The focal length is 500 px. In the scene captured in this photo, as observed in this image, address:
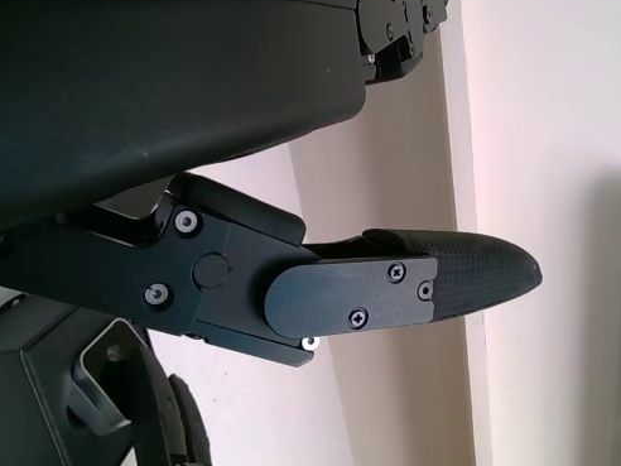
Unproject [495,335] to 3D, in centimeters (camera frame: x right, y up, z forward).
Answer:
(22.9, -12.6, 61.0)

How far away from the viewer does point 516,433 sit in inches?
26.26

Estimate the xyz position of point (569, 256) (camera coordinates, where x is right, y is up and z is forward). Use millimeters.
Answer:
(300, -28, 564)

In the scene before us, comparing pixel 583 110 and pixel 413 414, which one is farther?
pixel 413 414

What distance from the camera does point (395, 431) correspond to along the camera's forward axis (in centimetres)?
69.0

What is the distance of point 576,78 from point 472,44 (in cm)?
11.3

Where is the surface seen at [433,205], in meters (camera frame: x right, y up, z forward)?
(0.138, 0.031, 0.550)

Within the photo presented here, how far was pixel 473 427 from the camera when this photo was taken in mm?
609

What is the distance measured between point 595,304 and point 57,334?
1.952 ft

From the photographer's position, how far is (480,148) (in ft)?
1.716

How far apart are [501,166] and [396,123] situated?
0.405 ft

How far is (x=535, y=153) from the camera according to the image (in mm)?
521

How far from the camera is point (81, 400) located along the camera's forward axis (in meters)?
0.189

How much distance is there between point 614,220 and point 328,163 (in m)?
0.327

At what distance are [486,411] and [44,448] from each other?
537 millimetres

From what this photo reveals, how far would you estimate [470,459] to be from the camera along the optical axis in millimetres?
686

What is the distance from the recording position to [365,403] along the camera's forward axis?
675 mm

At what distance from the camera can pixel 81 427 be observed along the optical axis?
0.192 m

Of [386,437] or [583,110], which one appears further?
[386,437]

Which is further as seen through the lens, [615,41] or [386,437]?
[386,437]

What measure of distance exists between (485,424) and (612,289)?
0.223 m
